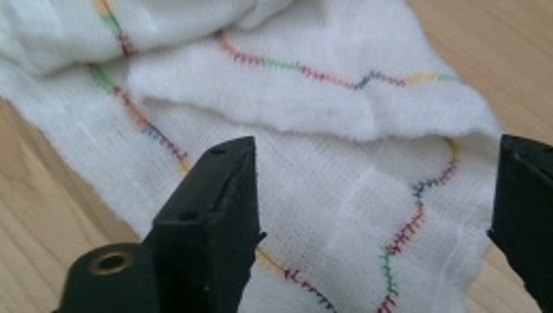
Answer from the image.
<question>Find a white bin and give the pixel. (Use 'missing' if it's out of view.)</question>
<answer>missing</answer>
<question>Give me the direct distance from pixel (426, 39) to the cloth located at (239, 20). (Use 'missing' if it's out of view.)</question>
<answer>About 0.081 metres</answer>
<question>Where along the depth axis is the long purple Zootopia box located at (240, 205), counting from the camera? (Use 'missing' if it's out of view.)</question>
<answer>missing</answer>
